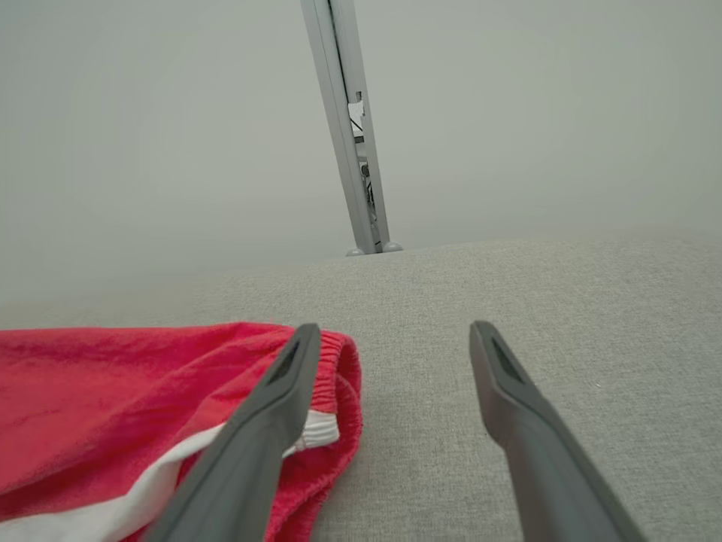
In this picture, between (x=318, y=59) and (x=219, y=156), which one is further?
(x=219, y=156)

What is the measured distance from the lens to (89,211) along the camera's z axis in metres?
0.744

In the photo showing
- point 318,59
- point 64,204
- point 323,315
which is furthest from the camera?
point 64,204

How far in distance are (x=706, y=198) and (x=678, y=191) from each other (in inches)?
2.21

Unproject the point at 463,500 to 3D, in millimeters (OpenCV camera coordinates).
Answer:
(48, 108, 164)

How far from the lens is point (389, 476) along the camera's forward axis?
0.181m

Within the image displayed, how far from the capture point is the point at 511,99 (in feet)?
1.916

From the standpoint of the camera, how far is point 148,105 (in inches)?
25.25

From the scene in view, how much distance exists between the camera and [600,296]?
0.280m

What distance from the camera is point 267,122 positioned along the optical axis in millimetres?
637

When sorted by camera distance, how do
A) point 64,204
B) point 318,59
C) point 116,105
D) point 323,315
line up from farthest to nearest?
point 64,204, point 116,105, point 318,59, point 323,315

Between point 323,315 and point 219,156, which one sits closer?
point 323,315

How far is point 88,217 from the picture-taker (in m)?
0.751

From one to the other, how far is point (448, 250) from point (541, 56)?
370mm

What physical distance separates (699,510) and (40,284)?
3.604 ft

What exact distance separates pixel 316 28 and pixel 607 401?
603 mm

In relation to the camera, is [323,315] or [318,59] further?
[318,59]

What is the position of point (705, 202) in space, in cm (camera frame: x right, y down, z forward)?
(61.4, -12.5, 61.5)

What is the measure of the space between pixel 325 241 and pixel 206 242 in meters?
0.233

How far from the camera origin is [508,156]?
0.624 meters

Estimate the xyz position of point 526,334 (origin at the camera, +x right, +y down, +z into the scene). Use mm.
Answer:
(117, 45, 253)

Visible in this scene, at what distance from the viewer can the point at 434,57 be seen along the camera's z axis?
57.2cm

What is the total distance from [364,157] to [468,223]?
0.223 metres
